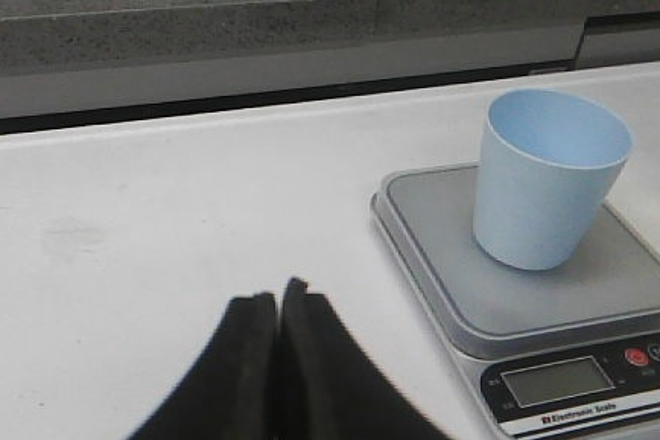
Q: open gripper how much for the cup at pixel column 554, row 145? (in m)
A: It measures about 0.065 m.
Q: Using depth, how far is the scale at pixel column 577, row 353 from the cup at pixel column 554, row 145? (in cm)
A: I get 11.5 cm.
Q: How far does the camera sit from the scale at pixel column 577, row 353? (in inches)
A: That's 15.7 in.
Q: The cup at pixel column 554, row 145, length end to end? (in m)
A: I'd put the cup at pixel column 554, row 145 at 0.099 m.
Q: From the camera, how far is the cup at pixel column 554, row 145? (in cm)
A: It's about 42.8 cm away.
